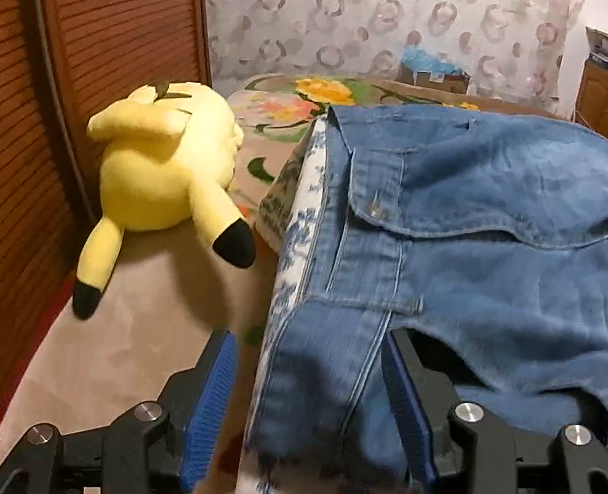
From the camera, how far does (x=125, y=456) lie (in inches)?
2.41

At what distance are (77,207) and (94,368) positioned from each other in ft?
1.26

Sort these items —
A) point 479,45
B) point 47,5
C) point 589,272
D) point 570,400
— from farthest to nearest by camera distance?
1. point 479,45
2. point 47,5
3. point 589,272
4. point 570,400

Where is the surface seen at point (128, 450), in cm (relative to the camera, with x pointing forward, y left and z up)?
(6.3, 3.5, -4.1)

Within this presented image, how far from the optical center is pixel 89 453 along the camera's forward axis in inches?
2.60

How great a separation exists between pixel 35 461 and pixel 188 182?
1.588 feet

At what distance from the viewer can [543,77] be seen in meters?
1.70

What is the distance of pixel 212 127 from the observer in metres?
0.64

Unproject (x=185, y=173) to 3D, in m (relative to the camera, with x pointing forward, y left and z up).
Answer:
(0.508, 0.165, 0.102)

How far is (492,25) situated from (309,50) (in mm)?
1008

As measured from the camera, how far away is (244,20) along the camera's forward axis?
178.6cm

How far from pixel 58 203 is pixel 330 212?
574 mm

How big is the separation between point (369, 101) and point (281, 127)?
0.40 meters

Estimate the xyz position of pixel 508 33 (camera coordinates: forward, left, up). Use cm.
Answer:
(159.8, -109.5, 114.7)

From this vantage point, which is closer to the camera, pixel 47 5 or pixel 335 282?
pixel 335 282

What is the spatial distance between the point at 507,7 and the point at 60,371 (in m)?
2.27

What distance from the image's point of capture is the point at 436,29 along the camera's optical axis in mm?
1678

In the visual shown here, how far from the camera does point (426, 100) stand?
1238 millimetres

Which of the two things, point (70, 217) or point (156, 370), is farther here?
point (70, 217)

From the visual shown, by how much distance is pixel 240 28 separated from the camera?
1.82 metres

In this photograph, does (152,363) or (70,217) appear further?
(70,217)

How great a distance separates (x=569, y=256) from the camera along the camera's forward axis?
9.57 inches

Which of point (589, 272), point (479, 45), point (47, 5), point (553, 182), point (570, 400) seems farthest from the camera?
point (479, 45)
